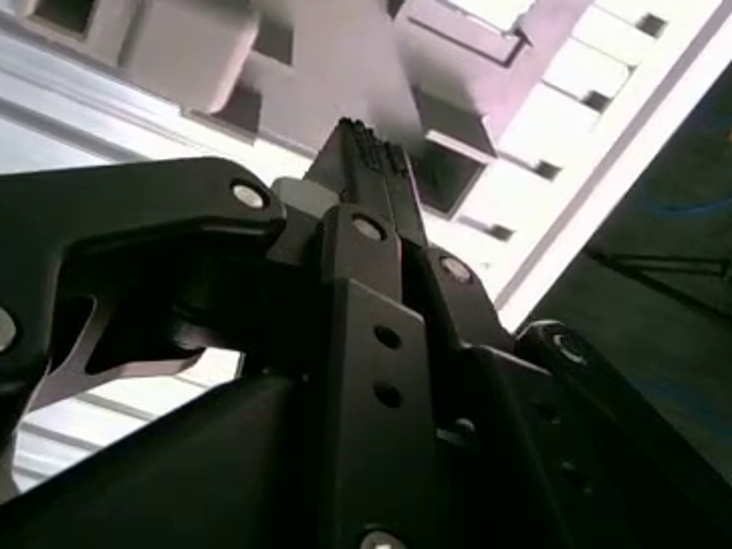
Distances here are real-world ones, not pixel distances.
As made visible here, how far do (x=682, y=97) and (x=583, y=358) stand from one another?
0.937 feet

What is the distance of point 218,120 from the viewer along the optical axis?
1.024 ft

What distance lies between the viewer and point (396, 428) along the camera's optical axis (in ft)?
0.272

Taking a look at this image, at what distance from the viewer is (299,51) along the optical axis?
336 mm

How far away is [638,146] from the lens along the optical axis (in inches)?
15.19

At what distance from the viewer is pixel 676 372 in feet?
5.502

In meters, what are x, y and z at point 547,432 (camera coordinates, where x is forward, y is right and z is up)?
(0.093, 0.020, -0.018)

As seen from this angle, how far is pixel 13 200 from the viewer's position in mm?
88

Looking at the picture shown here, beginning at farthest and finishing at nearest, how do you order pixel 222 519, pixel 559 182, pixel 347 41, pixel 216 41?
1. pixel 559 182
2. pixel 347 41
3. pixel 216 41
4. pixel 222 519

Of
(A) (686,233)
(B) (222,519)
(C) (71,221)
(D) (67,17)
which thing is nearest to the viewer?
(B) (222,519)

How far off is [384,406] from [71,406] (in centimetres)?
41.9

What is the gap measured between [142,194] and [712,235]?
152.6cm

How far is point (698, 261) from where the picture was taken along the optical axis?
135.8 cm

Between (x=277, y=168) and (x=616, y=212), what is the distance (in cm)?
117.1

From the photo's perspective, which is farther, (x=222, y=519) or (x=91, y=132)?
(x=91, y=132)

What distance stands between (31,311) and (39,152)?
317 mm

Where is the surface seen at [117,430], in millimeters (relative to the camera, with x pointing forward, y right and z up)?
(474, -149, -94)

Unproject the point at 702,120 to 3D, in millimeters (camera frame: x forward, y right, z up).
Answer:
(1344, 553, 256)

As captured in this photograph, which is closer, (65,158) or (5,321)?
(5,321)

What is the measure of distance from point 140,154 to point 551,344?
0.286 meters

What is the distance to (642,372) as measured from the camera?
1.673 metres

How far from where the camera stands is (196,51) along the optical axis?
0.191 meters

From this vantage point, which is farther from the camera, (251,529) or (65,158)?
(65,158)
